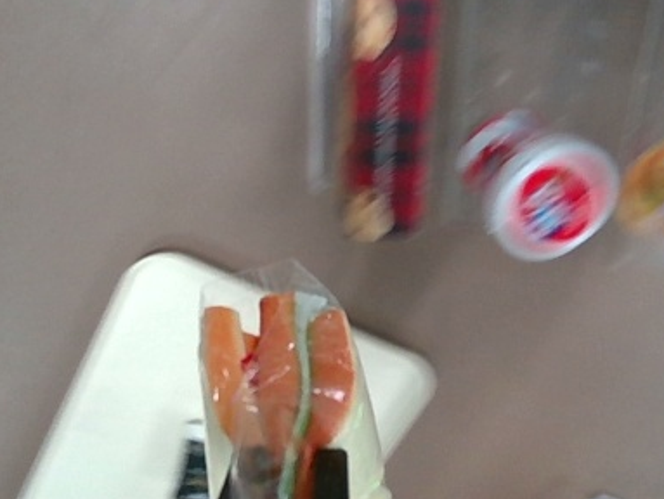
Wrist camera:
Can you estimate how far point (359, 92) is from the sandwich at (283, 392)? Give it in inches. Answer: approx. 8.8 inches
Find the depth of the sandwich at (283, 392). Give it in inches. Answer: approx. 6.5 inches
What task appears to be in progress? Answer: Moving a wrapped food item
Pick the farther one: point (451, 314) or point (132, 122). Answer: point (451, 314)
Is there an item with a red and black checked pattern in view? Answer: Yes, an item with a red and black checked pattern is in view.
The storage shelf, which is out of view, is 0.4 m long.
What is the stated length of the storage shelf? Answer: The stated length of the storage shelf is 0.4 m.
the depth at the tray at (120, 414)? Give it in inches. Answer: approx. 22.0 inches
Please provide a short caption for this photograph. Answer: A gripper holds a clear-wrapped food item above a white tray, with other packaged items nearby.
